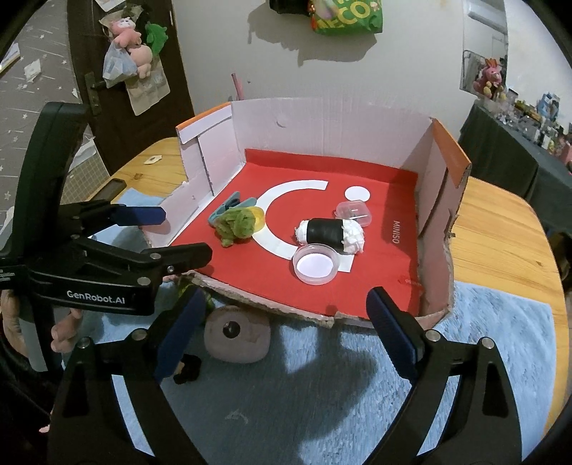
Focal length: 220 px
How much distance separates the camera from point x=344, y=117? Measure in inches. Somewhere near 9.3 inches.
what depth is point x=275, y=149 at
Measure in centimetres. About 30.1 centimetres from the camera.
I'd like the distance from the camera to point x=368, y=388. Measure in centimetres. Somewhere near 11.8 centimetres.
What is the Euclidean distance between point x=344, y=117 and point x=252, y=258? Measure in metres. Straight line: 0.193 metres.
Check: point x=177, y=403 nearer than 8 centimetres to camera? No
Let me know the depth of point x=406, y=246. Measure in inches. 7.7 inches or so.
